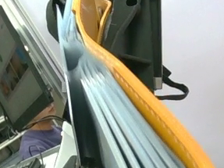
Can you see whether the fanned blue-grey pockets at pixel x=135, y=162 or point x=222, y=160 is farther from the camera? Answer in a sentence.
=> Measured from the camera, the farther of the fanned blue-grey pockets at pixel x=135, y=162 and point x=222, y=160 is point x=222, y=160.
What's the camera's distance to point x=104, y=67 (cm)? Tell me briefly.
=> The camera sees point x=104, y=67 at a depth of 13.1 centimeters.
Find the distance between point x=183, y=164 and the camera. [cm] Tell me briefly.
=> The distance between the lens and point x=183, y=164 is 11.4 centimeters.
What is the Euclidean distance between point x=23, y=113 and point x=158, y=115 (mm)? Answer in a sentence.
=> The actual distance between point x=23, y=113 and point x=158, y=115 is close to 676 millimeters.
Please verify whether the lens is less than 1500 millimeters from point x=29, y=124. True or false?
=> true
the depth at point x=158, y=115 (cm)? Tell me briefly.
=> Looking through the camera, point x=158, y=115 is about 11.9 centimeters away.
